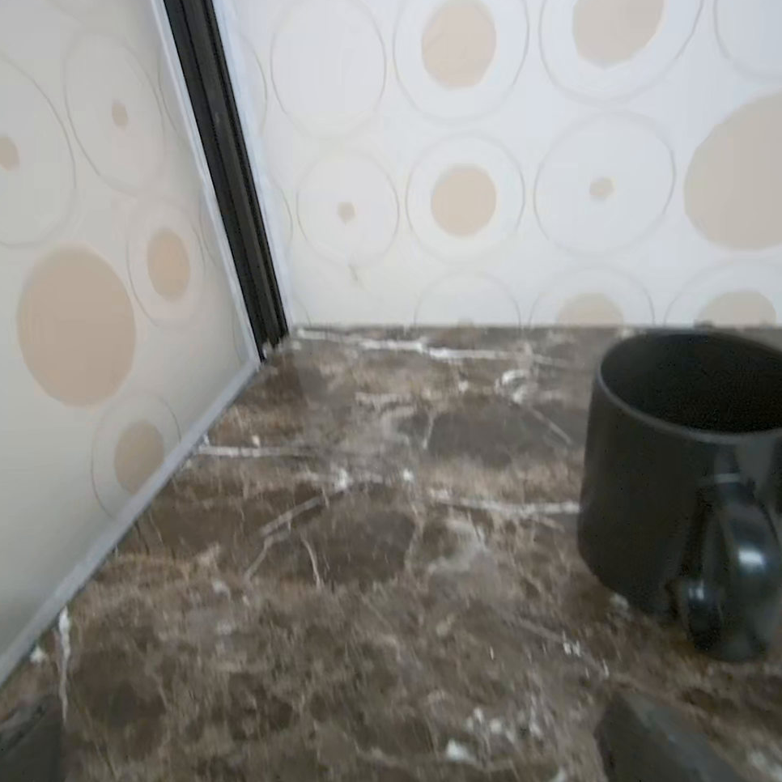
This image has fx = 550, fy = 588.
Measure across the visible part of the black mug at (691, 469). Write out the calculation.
Actual size ≈ 12.5 cm
Opposite edges: (662, 616), (720, 333)
Size in pixels = √((720 − 662)² + (616 − 333)²) = 289 px
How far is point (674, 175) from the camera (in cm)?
42.6
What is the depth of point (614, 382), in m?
0.260
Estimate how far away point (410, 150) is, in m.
0.480
